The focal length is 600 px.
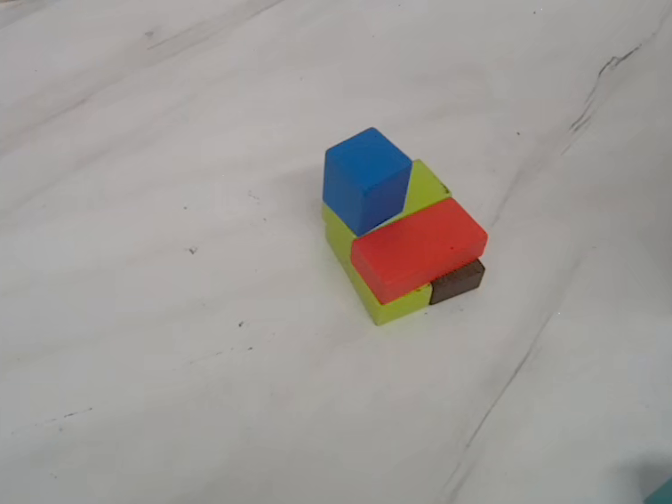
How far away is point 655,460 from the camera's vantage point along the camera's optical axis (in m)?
0.261

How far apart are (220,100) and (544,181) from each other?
21.0 centimetres

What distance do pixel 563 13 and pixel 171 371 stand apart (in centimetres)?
39.9

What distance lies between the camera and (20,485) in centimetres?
23.6

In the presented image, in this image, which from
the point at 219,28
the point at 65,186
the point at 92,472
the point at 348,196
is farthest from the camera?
the point at 219,28

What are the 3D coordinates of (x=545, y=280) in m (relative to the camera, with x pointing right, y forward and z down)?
(0.108, 0.318, 0.014)

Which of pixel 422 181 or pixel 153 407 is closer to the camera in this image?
pixel 153 407

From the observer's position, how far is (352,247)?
295 millimetres

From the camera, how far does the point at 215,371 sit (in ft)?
0.899

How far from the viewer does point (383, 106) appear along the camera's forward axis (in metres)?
0.402

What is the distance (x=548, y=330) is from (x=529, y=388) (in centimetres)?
3.4

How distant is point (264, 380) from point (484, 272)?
0.119 meters

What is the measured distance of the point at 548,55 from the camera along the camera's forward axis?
44.8cm

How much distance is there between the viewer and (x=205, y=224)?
0.330m

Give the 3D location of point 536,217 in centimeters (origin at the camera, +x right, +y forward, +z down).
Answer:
(11.2, 34.7, -1.8)

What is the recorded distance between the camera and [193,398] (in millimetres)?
265

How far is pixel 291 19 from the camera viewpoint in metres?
0.463

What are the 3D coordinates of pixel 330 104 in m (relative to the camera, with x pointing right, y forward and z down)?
(-0.005, 0.401, -0.091)

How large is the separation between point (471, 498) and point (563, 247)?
14.6 cm

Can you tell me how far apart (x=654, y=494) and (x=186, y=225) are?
0.250 meters

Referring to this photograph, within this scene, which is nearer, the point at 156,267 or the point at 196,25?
the point at 156,267

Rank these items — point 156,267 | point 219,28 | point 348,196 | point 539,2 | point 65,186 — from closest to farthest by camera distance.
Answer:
point 348,196, point 156,267, point 65,186, point 219,28, point 539,2

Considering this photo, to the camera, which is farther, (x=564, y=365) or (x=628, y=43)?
(x=628, y=43)
